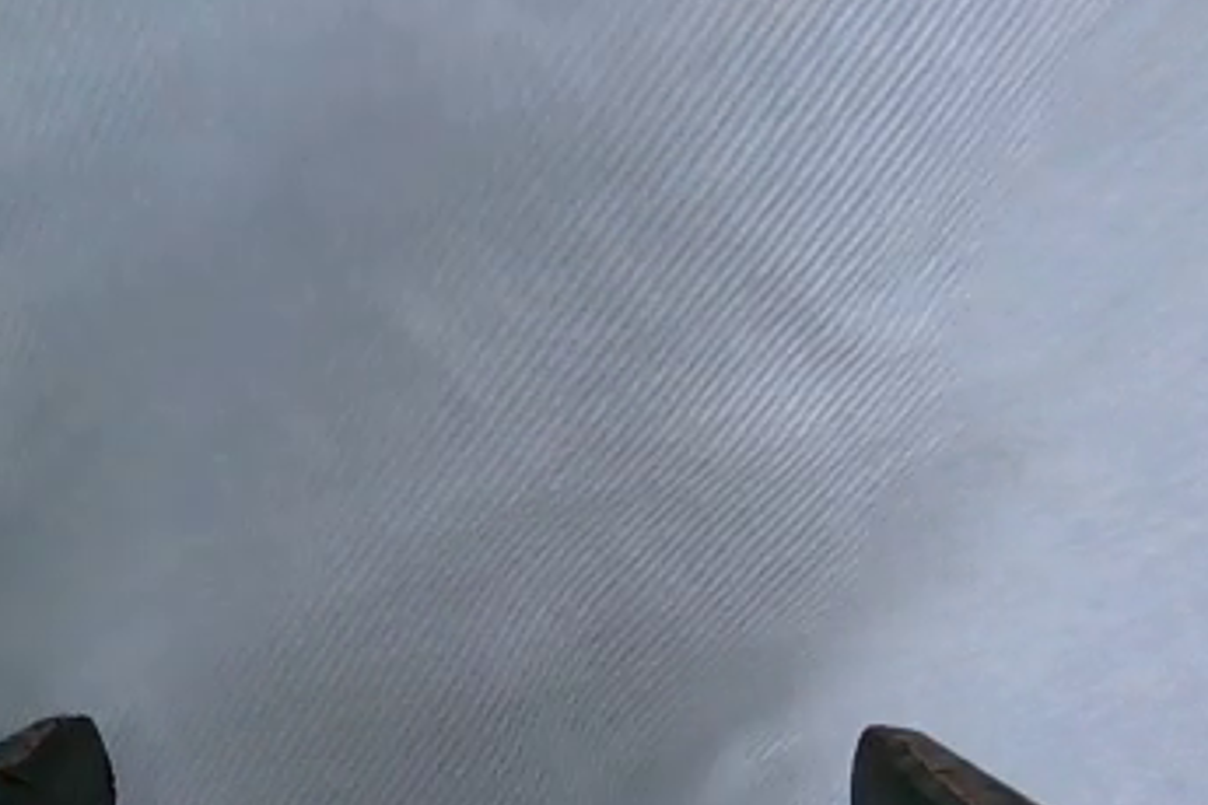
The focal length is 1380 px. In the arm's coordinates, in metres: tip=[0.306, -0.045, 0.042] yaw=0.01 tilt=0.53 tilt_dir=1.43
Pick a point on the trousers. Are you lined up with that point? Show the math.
Trousers: at (656, 278)
Spot straight below the gripper: (465, 674)
Gap right in the picture ≈ 0.022 m
Gap up in the picture ≈ 0.048 m
Picture right, in the arm's axes = (cos(yaw), sin(yaw)) = (cos(0.01), sin(0.01)) = (1.000, 0.010)
Picture up, in the arm's axes = (-sin(yaw), cos(yaw)) = (-0.010, 1.000)
Move = gap right × picture right + gap up × picture up = 0.022 × (1.000, 0.010) + 0.048 × (-0.010, 1.000) = (0.022, 0.048) m
Goal = tip + move = (0.306, -0.045) + (0.022, 0.048) = (0.328, 0.003) m
Distance to move = √(0.022² + 0.048²) = 0.053 m
Lined up (within 0.02 m)? 0.053 ≥ 0.02, so no
